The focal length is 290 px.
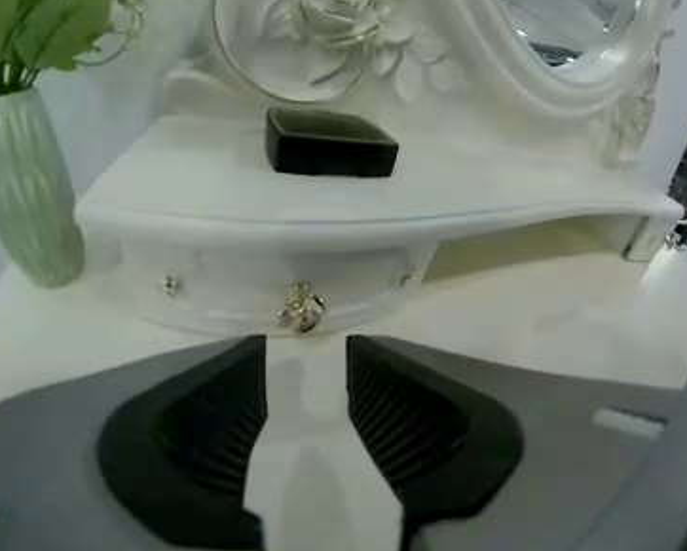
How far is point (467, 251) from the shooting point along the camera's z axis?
9.05 inches

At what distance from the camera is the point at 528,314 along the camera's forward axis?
0.621 feet

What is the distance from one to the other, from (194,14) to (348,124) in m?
0.130

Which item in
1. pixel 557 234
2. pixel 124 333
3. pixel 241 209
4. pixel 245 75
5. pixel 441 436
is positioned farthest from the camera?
pixel 557 234

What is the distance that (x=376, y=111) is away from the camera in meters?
0.205

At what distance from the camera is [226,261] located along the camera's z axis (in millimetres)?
116

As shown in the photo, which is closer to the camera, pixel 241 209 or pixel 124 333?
pixel 241 209

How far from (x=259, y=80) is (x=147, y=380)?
0.606ft

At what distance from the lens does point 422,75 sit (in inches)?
7.68

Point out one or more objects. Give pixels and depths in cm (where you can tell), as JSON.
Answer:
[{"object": "dressing table", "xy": [562, 308], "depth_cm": 19.9}, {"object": "small white drawer", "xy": [257, 280]}, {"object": "black box", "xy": [331, 143], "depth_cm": 12.2}, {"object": "gold knob", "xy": [302, 308]}, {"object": "green vase", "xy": [27, 189]}]

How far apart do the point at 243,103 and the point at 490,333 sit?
224 mm

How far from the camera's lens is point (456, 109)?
8.82 inches

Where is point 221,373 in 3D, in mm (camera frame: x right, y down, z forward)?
(-34, 29, 78)

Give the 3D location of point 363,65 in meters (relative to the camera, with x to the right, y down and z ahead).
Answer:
(0.018, -0.153, 0.174)

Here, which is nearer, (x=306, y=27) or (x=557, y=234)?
(x=306, y=27)

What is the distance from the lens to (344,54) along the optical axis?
163 millimetres

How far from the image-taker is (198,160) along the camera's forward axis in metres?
0.125

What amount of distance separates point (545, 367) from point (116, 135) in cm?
32.7
